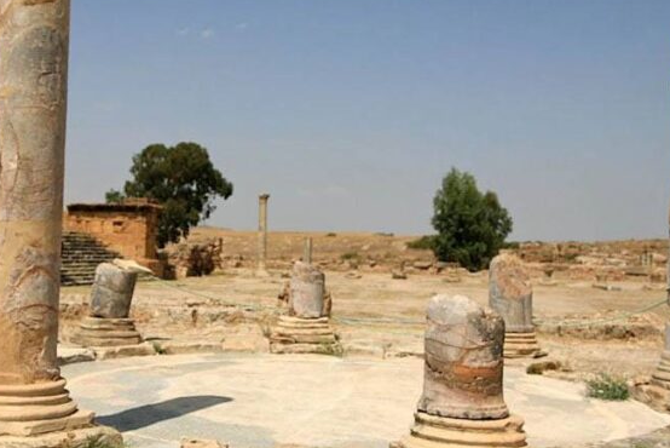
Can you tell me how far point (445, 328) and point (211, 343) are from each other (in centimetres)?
786

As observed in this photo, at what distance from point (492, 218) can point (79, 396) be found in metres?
41.9

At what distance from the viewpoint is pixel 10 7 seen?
7.37 m

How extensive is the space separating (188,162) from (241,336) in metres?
38.4

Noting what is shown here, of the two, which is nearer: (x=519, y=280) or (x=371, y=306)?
(x=519, y=280)

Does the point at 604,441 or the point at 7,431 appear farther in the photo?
the point at 604,441

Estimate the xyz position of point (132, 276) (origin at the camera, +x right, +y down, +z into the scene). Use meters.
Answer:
(-3.11, 0.81, 14.07)

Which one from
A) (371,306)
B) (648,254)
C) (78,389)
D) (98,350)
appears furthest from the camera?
(648,254)

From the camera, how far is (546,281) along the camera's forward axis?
36.1 m

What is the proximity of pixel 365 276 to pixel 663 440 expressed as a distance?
29.3 m

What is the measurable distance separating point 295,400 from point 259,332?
796cm

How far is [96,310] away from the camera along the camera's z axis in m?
13.9

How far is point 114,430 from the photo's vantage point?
7482 millimetres

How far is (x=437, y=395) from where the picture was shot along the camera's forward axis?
23.0ft

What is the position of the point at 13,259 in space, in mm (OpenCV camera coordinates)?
(-2596, 289, 7376)

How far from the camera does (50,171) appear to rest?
24.4 ft

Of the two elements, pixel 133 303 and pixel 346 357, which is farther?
pixel 133 303

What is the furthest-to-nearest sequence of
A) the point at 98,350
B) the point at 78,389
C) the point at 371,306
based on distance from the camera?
the point at 371,306 → the point at 98,350 → the point at 78,389

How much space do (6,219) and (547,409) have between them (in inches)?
231

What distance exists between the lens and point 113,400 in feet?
31.2

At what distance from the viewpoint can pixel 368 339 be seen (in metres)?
17.0

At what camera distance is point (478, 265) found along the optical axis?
48129 millimetres

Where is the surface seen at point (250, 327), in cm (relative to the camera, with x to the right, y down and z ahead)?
(-174, 214, 1905)
